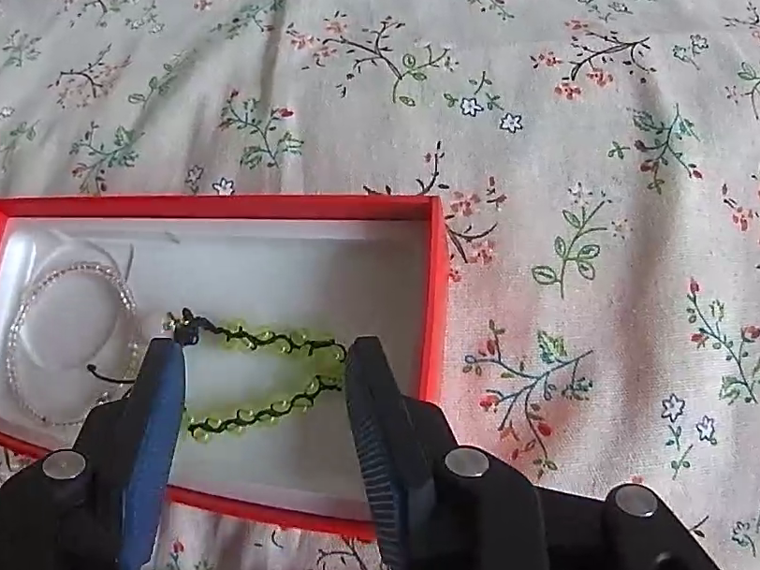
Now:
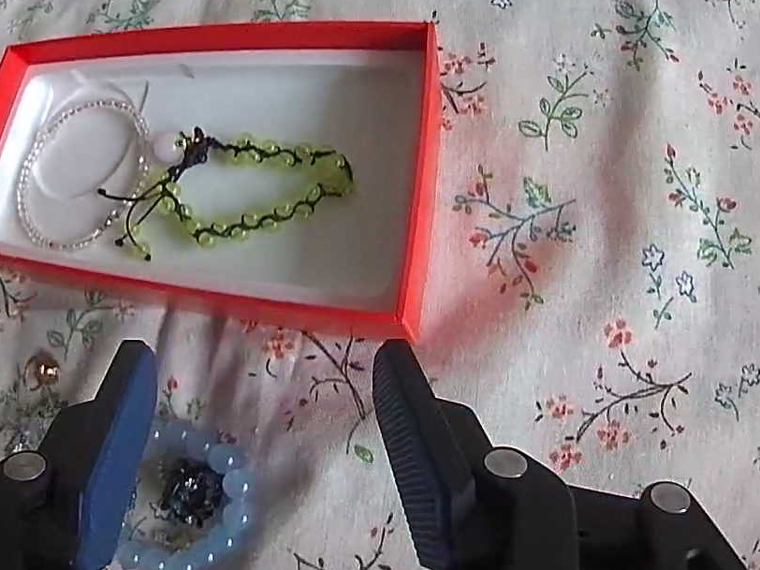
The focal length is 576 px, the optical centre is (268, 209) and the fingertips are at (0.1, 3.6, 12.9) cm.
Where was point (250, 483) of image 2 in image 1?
out of view
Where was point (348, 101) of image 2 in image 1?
[347, 275]
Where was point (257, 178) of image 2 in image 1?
[252, 364]
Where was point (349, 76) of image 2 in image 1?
[346, 249]
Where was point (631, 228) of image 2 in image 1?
[651, 379]
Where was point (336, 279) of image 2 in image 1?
[338, 481]
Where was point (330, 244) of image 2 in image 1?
[331, 441]
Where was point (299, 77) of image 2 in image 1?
[293, 249]
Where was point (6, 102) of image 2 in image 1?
out of view
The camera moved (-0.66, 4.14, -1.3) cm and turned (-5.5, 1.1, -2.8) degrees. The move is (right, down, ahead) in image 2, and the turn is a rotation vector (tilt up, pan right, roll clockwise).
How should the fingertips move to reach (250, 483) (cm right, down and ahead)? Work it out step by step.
Match in image 1: out of view, so can't triangulate
Depth by eye ≈ 18.5 cm
Right of the camera ≈ -0.6 cm
Down from the camera ≈ 9.6 cm
From the fingertips = (right, down, depth) - fingertips = (-0.6, 9.6, 18.5) - (0.1, 3.6, 12.9) = (-0.7, 6.0, 5.6) cm
Between the fingers? no
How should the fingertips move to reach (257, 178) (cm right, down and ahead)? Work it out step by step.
Match in image 1: (252, 364)
Lens distortion: small
With the camera's turn undone = (252, 364) rotated by (5.5, -1.1, 2.8) degrees = (235, 305)
Shift in y = 305 - 178 = 127 px
Pixels from centre = 305 - 209 = 96 px
Depth = (focal length * move down - pixels from centre * move ahead) / shift = (576 * 4.14 - 96 * (-1.3)) / 127 = (2384.64 - (-124.8)) / 127 = 2509.44 / 127 = 19.8 cm
Right of the camera = (x - centre x) * depth / focal length = (257 - 268) * 19.8 / 576 = -0.4 cm
Down from the camera = (y - centre y) * depth / focal length = (178 - 209) * 19.8 / 576 = -1.1 cm
From the fingertips = (right, down, depth) - fingertips = (-0.4, -1.1, 19.8) - (0.1, 3.6, 12.9) = (-0.5, -4.7, 6.9) cm
Between the fingers? no
